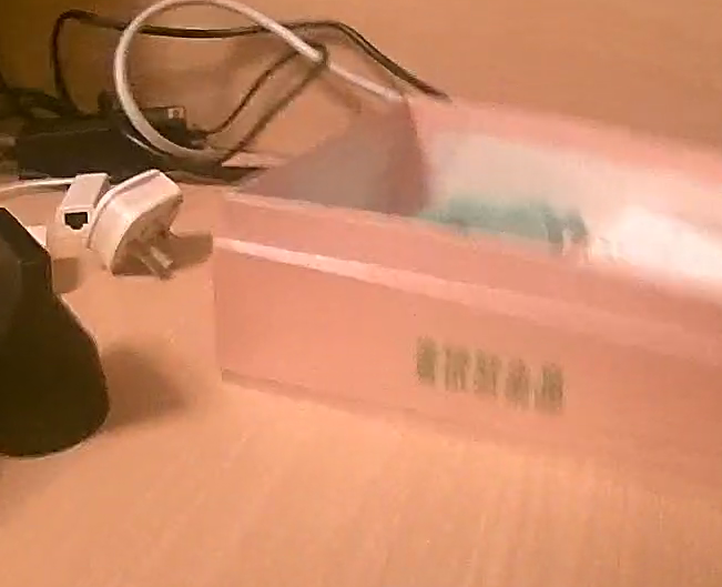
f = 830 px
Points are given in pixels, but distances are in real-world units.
The distance separating point (243, 524) and point (52, 326) is roughly 87 millimetres.
The range from the camera to point (532, 461) is 260 millimetres.
When point (292, 269) and point (175, 175) are compared by camera distance, the farther is point (175, 175).
The camera is separated from point (52, 326) by 246 millimetres.
The image puts point (243, 524) at a depth of 228 millimetres.
Looking through the camera, point (546, 457) is about 262 millimetres away.
The range from the camera to point (568, 483) is 250 millimetres.
